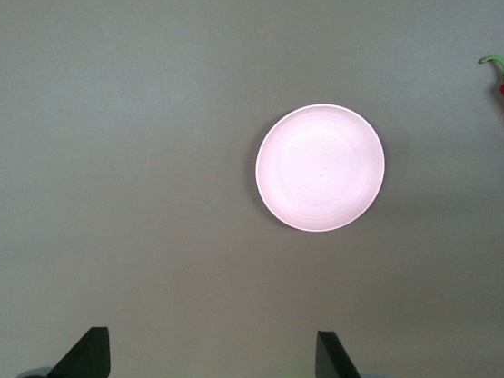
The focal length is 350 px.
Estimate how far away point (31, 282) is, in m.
0.66
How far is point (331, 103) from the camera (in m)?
0.54
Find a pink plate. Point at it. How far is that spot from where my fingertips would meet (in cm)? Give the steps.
Where the fingertips would meet: at (213, 351), depth: about 16.4 cm
Pink plate: at (321, 168), depth: about 56.6 cm
Ahead = object depth - fingertip depth = 56.6 - 16.4 = 40.2 cm
Right of the fingertips: about 14.8 cm
Down from the fingertips: about -14.2 cm
Total distance = sqrt(ahead^2 + right^2 + down^2) = sqrt(40.2^2 + 14.8^2 + (-14.2)^2) = 45.1 cm
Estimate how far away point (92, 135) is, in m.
0.58
